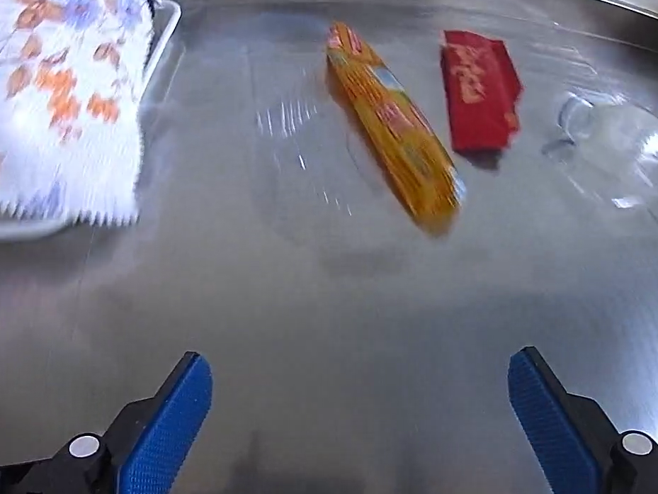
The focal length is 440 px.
Does the photo show an orange snack wrapper?
yes
Locate a red wrapper and estimate the distance from the camera (mm).
(x=480, y=93), 281mm
Is a steel counter visible?
yes
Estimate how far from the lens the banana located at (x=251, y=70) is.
banana not visible
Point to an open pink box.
no open pink box in view
